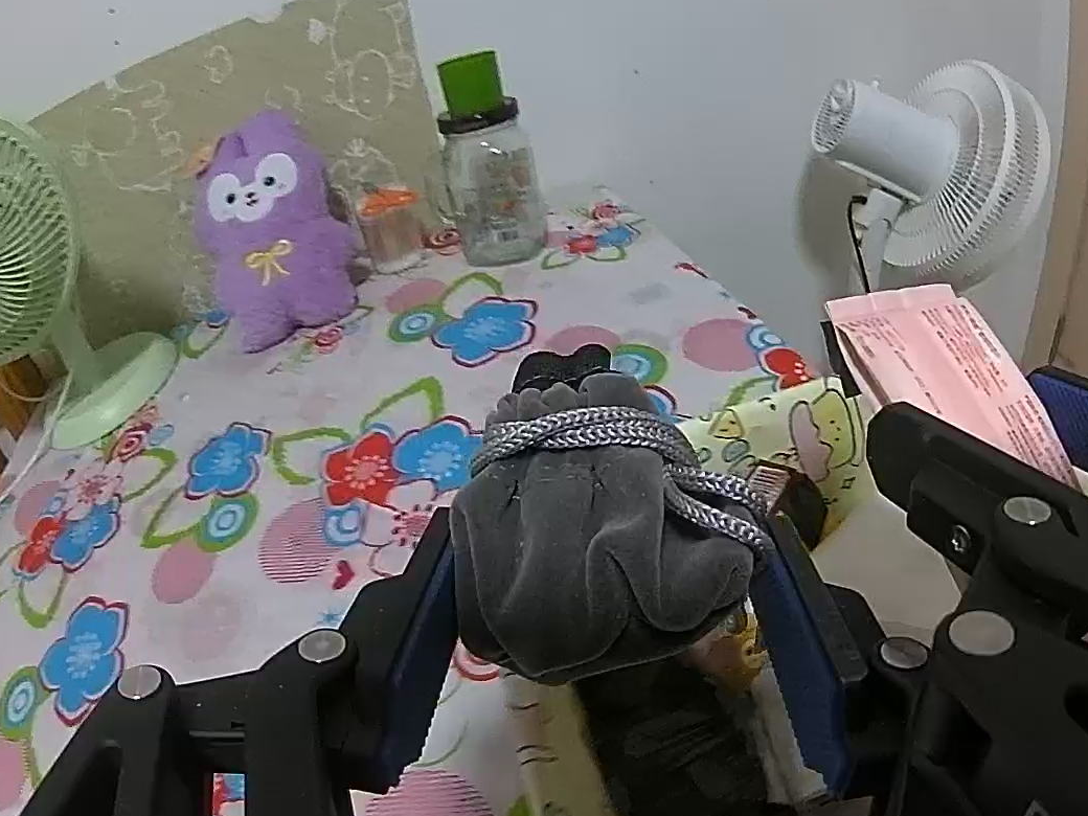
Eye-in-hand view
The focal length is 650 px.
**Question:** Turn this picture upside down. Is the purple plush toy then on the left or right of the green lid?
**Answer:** right

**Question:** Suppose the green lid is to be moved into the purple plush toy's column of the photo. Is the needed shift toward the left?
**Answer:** yes

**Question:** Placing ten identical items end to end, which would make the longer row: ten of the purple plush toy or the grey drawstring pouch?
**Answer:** the purple plush toy

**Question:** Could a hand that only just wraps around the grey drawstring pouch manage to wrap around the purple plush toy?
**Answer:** no

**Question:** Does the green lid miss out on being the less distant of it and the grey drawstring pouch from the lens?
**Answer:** yes

